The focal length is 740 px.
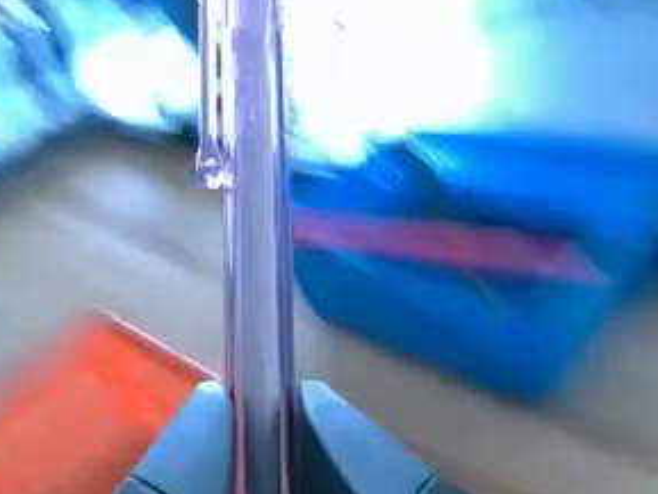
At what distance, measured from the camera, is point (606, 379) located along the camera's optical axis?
12.07 inches

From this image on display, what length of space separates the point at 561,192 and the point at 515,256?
1.51 inches

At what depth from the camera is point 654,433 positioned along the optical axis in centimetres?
28.0

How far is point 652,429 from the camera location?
0.926ft

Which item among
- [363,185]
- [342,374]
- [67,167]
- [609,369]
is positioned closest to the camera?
[609,369]

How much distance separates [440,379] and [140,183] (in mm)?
336

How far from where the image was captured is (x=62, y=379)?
0.293 m

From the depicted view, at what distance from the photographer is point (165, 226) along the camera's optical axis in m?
0.500

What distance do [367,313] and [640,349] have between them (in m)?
0.109

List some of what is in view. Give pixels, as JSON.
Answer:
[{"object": "pen", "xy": [249, 221]}]

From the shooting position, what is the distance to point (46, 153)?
26.32 inches

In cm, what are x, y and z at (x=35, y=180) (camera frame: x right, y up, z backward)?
(-26.5, 6.0, -63.5)

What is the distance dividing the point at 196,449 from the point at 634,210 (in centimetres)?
28.8

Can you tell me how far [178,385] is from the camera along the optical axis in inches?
11.42

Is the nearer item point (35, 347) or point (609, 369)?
point (609, 369)

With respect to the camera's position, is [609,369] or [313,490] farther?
[609,369]

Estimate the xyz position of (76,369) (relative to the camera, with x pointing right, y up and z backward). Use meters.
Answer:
(-0.107, -0.052, -0.297)

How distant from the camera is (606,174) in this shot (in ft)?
1.121
